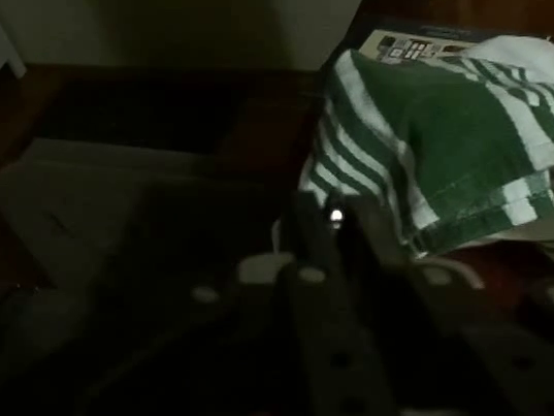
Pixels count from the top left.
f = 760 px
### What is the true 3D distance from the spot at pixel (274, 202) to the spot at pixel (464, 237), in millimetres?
I'd say 720 mm.

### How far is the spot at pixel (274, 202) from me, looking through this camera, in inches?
About 44.4 in.

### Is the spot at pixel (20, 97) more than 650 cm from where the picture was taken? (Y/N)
N.

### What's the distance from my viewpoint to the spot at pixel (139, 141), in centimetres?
Roughly 238.9 cm from the viewpoint.

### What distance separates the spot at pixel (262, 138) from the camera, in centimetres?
223.7 cm or so.

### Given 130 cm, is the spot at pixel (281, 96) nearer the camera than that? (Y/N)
N.

